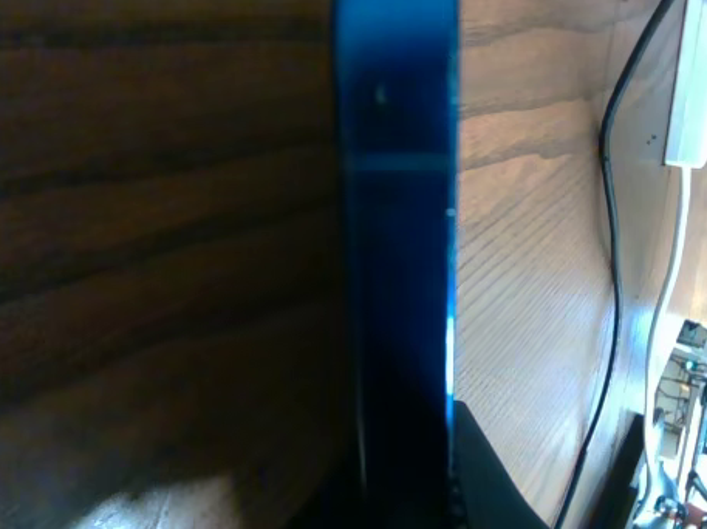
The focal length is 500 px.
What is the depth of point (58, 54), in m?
0.059
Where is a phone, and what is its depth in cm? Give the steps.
Pixel: (395, 204)
Edge pixels: (348, 250), (455, 250)
Span in pixels = 455 - 348 = 107 px
Actual span ≈ 1.2 cm
Depth = focal length × actual span / span in pixels = 500 × 1.2 / 107 = 5.6 cm
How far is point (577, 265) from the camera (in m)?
0.250
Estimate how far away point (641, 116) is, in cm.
29.3
